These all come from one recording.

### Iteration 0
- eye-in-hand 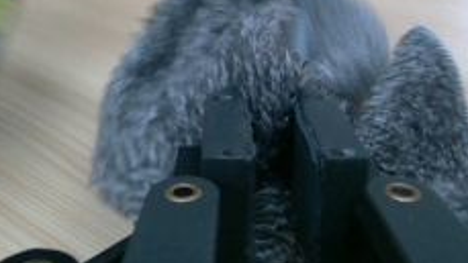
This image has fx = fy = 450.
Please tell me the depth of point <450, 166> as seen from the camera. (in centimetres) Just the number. 13.4
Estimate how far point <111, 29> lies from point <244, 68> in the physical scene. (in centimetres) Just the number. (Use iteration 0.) 14.4

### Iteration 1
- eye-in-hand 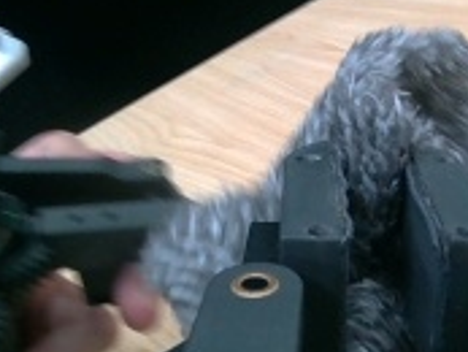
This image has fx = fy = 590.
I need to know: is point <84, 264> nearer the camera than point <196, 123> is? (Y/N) Y
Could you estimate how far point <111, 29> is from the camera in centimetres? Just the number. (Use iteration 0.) 22.9
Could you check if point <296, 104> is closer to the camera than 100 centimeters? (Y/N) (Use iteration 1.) Y
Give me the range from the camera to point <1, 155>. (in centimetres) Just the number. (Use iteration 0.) 19.4
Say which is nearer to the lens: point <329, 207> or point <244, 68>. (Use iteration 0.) point <329, 207>
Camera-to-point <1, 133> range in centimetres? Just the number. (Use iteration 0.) 20.1
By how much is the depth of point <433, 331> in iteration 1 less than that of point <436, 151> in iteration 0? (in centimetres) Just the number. 6.2
